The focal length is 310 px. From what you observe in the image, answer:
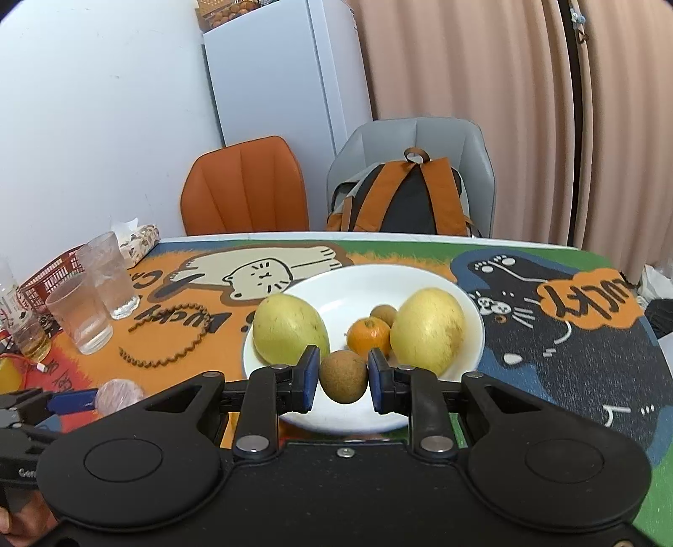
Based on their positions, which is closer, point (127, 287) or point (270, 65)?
point (127, 287)

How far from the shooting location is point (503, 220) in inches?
55.35

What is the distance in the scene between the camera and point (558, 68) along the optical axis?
90.6cm

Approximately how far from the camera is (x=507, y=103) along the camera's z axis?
111.5 centimetres

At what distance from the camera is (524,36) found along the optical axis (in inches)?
35.90

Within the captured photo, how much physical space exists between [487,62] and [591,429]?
151.5cm

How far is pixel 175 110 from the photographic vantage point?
942 mm

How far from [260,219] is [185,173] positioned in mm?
358

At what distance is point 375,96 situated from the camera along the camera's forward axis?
1312 mm

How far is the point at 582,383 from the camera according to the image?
0.202 meters

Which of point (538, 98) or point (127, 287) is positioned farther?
point (538, 98)

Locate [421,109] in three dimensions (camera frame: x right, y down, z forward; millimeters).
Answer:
(359, -792, 1301)

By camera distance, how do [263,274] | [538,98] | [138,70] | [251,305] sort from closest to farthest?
[251,305] → [263,274] → [138,70] → [538,98]

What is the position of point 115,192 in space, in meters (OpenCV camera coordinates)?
(-0.731, -0.272, 0.775)

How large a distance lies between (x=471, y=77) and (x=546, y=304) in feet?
4.173

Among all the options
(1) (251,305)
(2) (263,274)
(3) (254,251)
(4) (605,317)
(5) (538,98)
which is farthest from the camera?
(5) (538,98)

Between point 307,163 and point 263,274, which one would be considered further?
point 307,163

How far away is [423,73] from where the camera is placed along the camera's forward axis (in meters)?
1.195

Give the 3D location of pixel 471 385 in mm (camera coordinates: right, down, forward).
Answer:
(38, 32, 85)

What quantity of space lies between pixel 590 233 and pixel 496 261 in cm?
135.6

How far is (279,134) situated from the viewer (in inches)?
42.82

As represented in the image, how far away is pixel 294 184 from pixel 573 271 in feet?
2.975

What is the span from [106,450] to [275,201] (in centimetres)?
110.8
